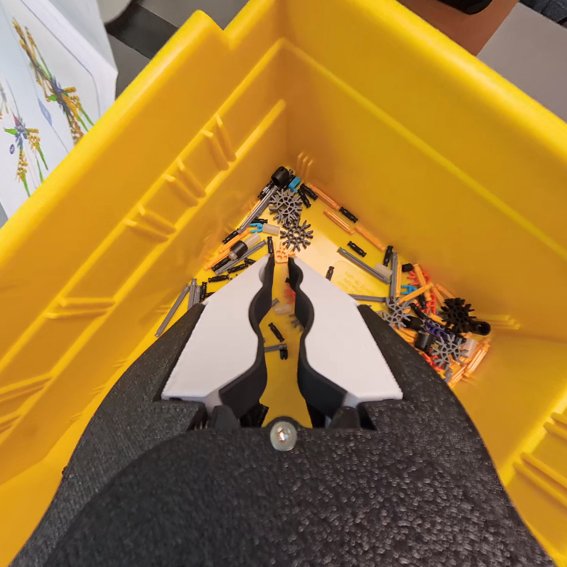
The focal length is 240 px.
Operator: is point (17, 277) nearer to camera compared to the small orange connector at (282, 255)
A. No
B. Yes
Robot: B.
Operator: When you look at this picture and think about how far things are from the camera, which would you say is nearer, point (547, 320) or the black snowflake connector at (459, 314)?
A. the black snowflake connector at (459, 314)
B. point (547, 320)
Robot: B.
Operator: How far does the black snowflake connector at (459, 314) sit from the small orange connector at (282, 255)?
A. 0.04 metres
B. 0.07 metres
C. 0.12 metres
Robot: C.
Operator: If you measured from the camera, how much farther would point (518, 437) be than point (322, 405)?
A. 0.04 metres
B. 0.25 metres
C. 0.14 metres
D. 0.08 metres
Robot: A.
